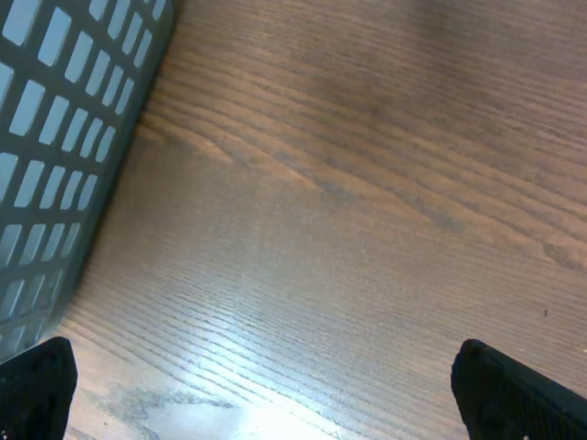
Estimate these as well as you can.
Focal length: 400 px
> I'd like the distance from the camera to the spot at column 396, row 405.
approx. 30.6 centimetres
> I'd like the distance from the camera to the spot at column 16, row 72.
approx. 16.5 centimetres
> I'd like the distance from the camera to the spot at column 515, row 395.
approx. 7.7 centimetres
